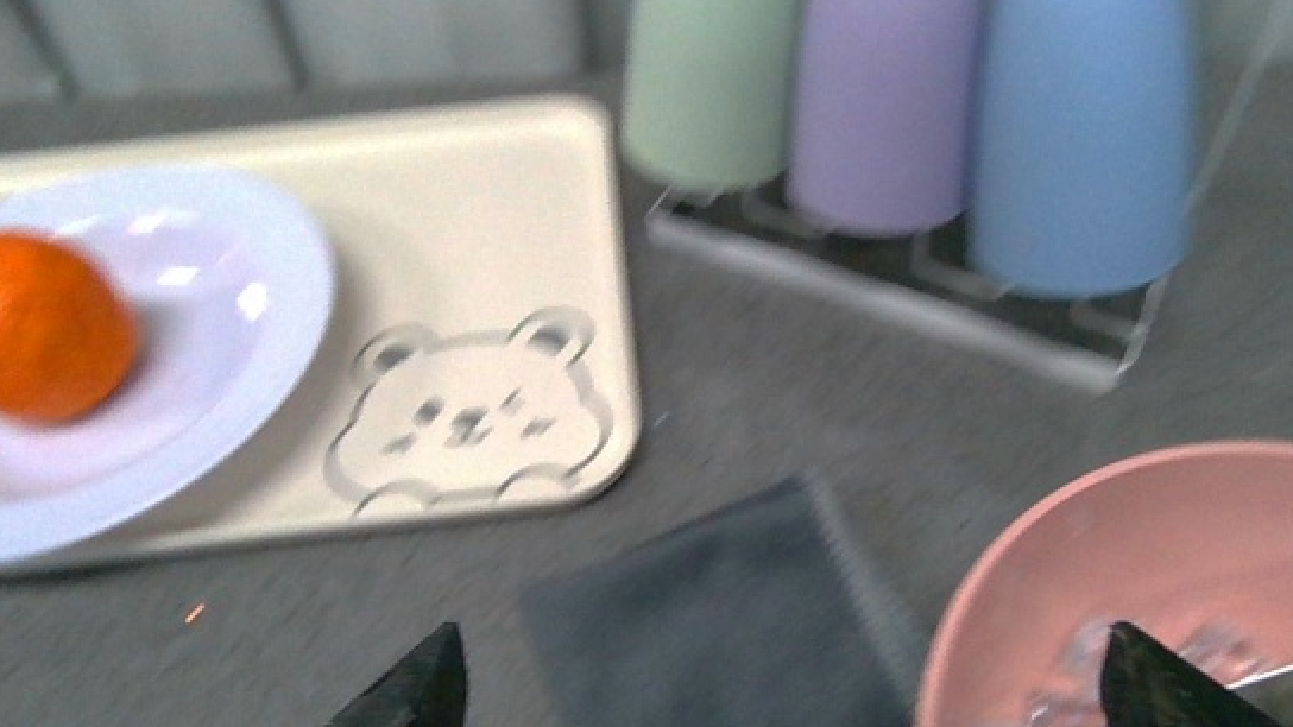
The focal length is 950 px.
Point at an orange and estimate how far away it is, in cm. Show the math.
Pixel: (32, 329)
Edges: (34, 231), (34, 421)
Apparent size = 421 - 231 = 190 px
Real size ≈ 7.8 cm
Depth = focal length · real size / apparent size = 950 · 7.8 / 190 = 39.0 cm
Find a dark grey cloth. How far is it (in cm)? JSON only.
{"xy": [733, 664], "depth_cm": 32.3}
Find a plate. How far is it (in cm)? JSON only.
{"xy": [222, 260], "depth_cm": 46.6}
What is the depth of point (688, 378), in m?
0.42
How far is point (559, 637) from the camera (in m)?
0.34
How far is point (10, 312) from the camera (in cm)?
36.5
